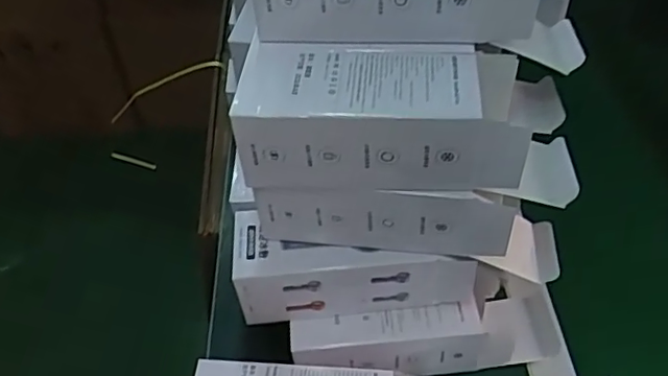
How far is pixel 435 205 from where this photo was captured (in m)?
0.447

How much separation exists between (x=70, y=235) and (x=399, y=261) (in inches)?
76.57

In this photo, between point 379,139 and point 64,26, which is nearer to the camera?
point 379,139

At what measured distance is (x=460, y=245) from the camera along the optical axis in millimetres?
474

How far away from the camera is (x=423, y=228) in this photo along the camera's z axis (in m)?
0.467

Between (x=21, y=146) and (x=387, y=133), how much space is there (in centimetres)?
201.0

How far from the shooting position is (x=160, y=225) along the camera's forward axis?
83.70 inches

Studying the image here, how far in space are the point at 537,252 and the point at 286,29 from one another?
270 millimetres

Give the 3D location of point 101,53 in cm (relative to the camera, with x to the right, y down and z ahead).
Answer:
(-64.2, -37.1, 173.5)

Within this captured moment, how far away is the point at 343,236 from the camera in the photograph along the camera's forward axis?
0.491m

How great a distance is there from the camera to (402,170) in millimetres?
426

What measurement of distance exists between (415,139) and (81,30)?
1535 millimetres

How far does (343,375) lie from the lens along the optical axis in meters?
0.504

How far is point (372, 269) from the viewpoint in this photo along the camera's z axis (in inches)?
19.43

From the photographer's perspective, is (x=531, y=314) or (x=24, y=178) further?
(x=24, y=178)

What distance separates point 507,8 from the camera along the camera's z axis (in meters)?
0.433

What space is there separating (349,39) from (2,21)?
64.12 inches

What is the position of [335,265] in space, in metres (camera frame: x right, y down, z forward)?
(0.001, 0.061, 0.493)

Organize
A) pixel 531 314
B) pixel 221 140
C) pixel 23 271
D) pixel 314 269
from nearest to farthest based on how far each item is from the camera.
pixel 314 269 → pixel 531 314 → pixel 221 140 → pixel 23 271

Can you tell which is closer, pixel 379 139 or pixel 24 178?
pixel 379 139

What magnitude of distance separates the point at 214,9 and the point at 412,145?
1260 mm

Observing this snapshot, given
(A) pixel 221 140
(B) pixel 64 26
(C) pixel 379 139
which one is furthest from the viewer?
(B) pixel 64 26

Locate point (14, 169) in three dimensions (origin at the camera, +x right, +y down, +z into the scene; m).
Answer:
(-1.083, -0.062, 2.123)
